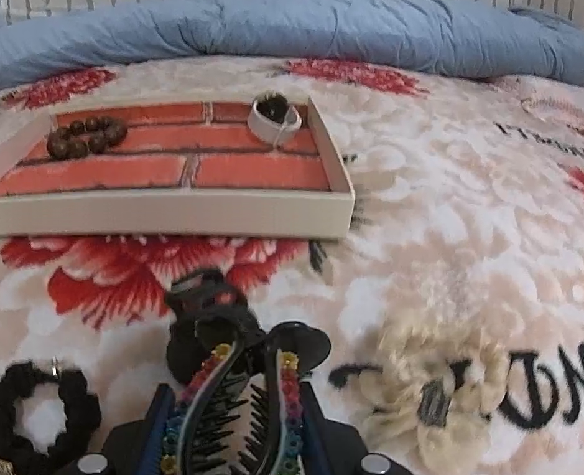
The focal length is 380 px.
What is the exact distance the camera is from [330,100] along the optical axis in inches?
20.41

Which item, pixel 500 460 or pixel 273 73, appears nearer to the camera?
pixel 500 460

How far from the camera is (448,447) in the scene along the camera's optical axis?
13.6 cm

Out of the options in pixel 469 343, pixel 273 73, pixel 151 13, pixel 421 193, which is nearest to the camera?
pixel 469 343

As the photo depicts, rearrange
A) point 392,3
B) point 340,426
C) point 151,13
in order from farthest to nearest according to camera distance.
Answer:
point 392,3 → point 151,13 → point 340,426

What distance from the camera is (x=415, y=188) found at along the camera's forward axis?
0.332 m

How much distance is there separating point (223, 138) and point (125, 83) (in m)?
0.350

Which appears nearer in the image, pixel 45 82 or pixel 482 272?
pixel 482 272

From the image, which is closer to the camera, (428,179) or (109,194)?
(109,194)

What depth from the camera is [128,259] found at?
0.771 ft

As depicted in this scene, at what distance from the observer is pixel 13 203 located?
8.70 inches

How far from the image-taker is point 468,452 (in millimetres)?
137

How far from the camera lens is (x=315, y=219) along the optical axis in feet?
0.831

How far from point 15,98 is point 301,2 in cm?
66.8

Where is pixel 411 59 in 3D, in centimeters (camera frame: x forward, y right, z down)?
(77.8, 28.0, -40.7)

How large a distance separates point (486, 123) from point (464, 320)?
0.454 m

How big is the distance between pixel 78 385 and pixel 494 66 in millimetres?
985

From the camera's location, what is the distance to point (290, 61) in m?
0.756

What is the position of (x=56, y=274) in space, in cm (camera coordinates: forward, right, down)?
(21.6, -15.3, 2.0)

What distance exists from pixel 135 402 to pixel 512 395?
192 mm

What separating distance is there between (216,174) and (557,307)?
292 mm

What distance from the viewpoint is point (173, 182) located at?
1.019 feet

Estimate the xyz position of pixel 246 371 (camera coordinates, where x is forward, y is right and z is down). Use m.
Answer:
(0.109, -0.013, 0.040)
